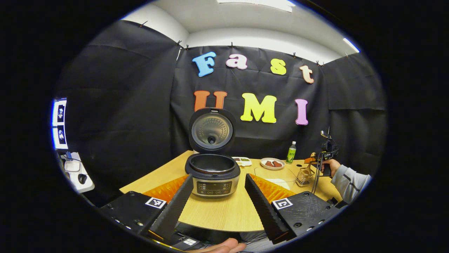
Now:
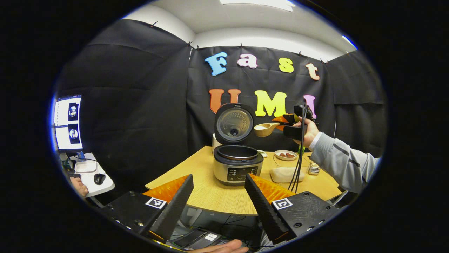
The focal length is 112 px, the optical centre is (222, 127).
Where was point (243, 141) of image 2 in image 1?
[222, 150]
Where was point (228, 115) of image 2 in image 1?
[204, 121]
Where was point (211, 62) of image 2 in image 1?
[199, 62]
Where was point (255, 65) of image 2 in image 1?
[245, 66]
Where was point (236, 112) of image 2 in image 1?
[214, 118]
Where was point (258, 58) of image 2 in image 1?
[249, 59]
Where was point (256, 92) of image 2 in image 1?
[243, 95]
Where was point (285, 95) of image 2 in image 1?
[275, 98]
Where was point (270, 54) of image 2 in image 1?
[262, 54]
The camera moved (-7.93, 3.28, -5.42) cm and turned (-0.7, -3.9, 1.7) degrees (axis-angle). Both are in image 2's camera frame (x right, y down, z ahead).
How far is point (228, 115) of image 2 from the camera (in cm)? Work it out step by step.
Match in image 1: (204, 121)
Lens distortion: small
With the camera's turn undone = (204, 121) rotated by (0.7, 3.9, -1.7) degrees = (212, 120)
Parallax in x = 212 - 228 = -16 px
Pixels from centre = 212 - 222 = -10 px
Depth = (focal length * move right - pixels from centre * move ahead) / parallax = (112 * (-7.93) - (-10) * (-5.42)) / (-16) = (-888.16 - 54.2) / (-16) = -942.36 / (-16) = 58.9 cm
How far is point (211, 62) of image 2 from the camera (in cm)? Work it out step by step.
Match in image 1: (199, 62)
Lens distortion: too large to triangulate
Depth: about 103.5 cm
